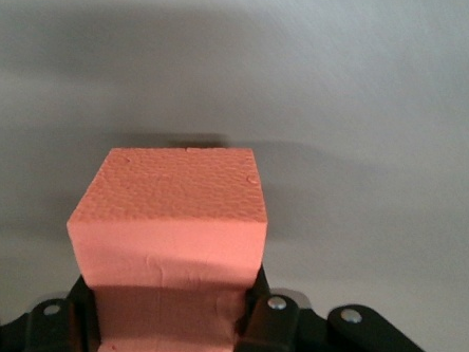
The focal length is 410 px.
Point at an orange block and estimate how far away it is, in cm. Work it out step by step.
Location: (167, 226)
Edge pixels: (77, 261), (260, 261)
Apparent span = 260 - 77 = 183 px
Actual span: about 5.4 cm
Distance = focal length * actual span / apparent span = 410 * 5.4 / 183 = 12.1 cm
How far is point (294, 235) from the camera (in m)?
0.22
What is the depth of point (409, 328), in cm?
22.6
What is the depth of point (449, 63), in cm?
19.3
